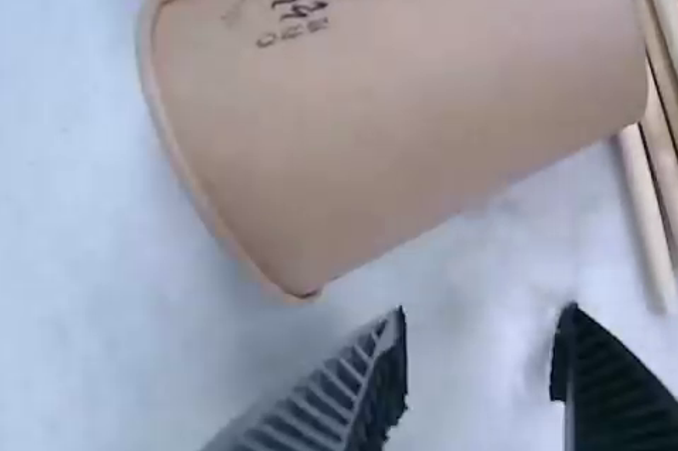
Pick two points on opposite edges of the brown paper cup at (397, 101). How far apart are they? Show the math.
Actual span ≈ 8.0 cm
Endpoints: (174, 161), (638, 38)
Span in the image = √((638 − 174)² + (161 − 38)²) = 480 px
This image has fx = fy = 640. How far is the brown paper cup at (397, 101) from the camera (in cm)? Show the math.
Distance = focal length × actual span / span in the image = 640 × 8.0 / 480 = 10.7 cm
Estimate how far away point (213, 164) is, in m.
0.104
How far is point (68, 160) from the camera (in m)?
0.181
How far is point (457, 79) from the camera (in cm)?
10.7
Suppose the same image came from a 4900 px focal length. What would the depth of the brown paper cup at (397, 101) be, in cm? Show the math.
Distance = focal length × actual span / span in the image = 4900 × 8.0 / 480 = 81.7 cm
